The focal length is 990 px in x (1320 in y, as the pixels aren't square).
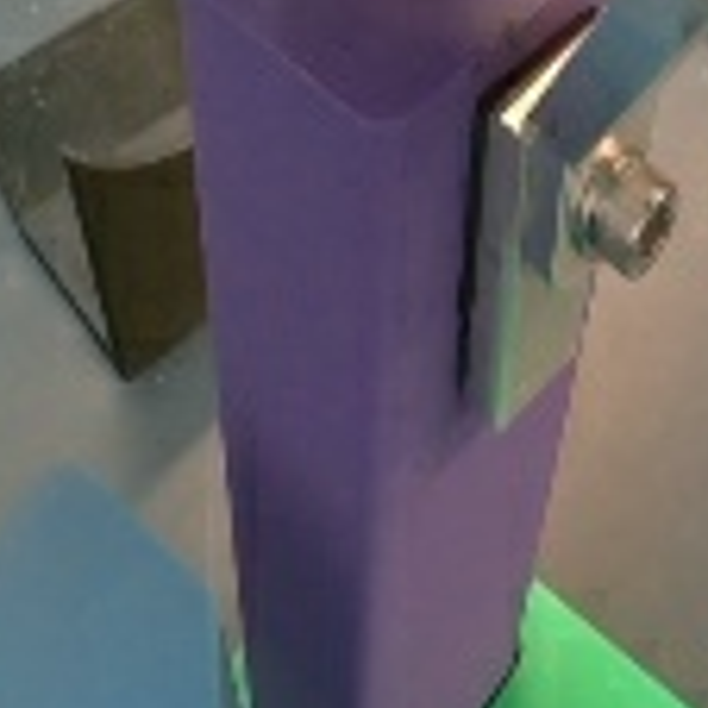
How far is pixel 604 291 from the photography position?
0.371 m

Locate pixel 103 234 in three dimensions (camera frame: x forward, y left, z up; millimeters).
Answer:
(324, 81, 28)

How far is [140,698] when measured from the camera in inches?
4.95

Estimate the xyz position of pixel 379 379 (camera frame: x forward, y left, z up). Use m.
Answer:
(0.147, -0.004, -0.003)

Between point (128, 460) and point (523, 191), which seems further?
point (128, 460)

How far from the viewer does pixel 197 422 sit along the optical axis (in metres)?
0.347

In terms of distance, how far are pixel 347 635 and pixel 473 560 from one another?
31 millimetres

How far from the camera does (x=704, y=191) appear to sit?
0.397m

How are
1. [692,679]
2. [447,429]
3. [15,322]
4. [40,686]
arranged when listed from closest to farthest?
1. [40,686]
2. [447,429]
3. [692,679]
4. [15,322]

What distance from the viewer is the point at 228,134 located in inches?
5.55

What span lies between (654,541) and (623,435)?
34 mm

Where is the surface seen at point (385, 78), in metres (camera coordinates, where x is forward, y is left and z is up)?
(0.126, -0.004, 0.025)

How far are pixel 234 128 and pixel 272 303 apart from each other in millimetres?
22

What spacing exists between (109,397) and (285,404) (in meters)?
0.209

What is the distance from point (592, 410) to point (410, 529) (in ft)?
0.622

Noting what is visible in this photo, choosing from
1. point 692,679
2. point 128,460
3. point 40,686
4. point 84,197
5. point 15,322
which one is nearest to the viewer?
point 40,686

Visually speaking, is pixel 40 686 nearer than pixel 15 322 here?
Yes

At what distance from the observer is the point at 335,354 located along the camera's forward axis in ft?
0.489

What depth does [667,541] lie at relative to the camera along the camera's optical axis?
31.3 cm

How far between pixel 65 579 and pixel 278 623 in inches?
2.48

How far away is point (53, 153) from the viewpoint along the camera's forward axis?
0.401 m

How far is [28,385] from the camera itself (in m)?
0.359

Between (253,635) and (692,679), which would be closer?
(253,635)
